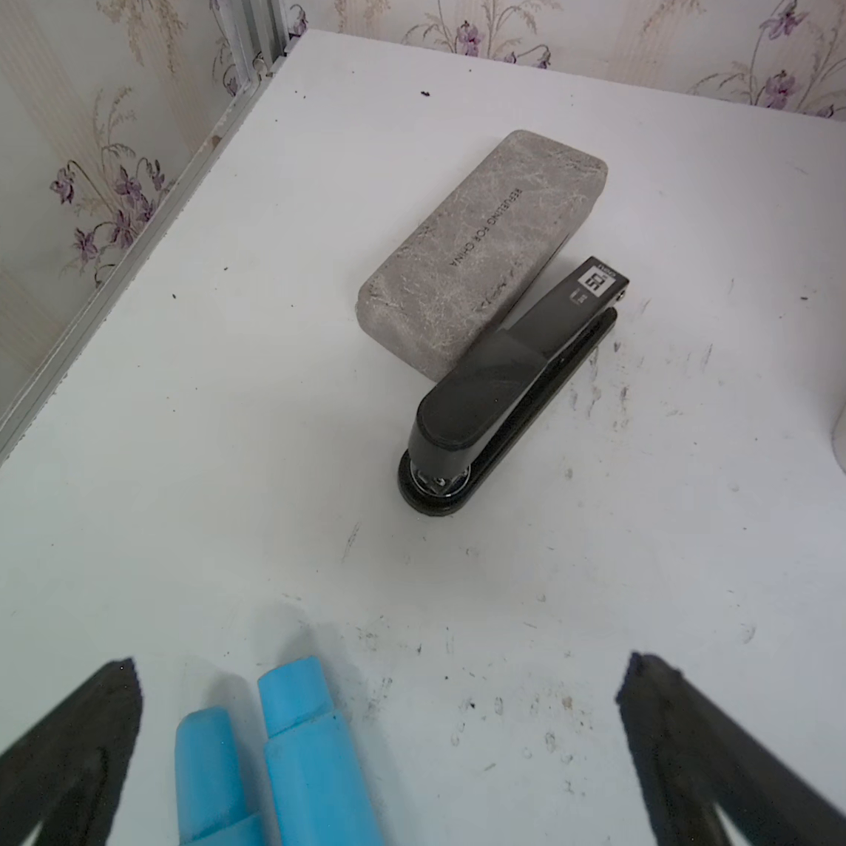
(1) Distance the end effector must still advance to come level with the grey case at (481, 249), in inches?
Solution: approximately 8.2 in
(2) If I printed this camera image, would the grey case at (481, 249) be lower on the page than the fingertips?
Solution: no
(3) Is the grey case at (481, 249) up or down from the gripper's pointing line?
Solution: up
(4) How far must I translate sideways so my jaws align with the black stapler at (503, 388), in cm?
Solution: 4.9 cm to the right
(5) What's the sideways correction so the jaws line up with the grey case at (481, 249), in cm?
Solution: 5.2 cm to the right
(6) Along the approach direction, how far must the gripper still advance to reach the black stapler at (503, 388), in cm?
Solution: approximately 12.2 cm
